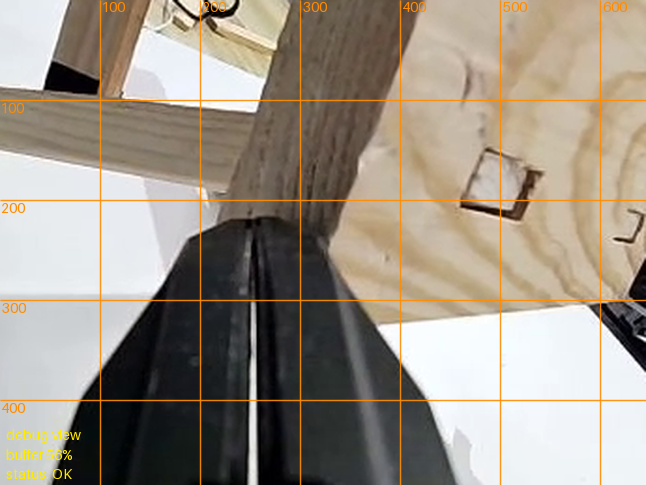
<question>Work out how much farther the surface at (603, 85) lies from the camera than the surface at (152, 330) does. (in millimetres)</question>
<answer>69</answer>
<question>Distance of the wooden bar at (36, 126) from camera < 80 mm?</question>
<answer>no</answer>
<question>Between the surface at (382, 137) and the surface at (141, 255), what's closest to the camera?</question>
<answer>surface at (382, 137)</answer>
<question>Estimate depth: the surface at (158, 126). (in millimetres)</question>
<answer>122</answer>
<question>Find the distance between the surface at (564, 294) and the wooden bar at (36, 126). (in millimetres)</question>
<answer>154</answer>
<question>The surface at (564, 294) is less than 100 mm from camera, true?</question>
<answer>no</answer>
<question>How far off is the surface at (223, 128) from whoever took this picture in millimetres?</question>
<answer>110</answer>
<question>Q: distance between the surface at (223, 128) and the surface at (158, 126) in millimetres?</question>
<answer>21</answer>
